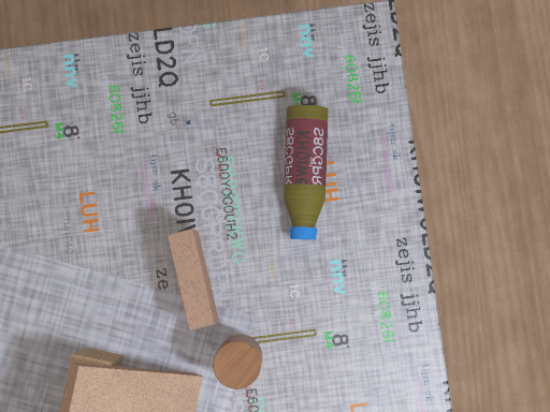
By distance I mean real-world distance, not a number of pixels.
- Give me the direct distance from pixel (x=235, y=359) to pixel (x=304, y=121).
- 27cm
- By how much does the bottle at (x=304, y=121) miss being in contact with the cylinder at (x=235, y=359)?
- 12cm
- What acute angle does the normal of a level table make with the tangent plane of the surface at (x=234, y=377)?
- 90°
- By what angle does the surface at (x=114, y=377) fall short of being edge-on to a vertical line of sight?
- 49°
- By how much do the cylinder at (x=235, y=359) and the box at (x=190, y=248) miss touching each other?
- 2cm
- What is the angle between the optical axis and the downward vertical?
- 4°
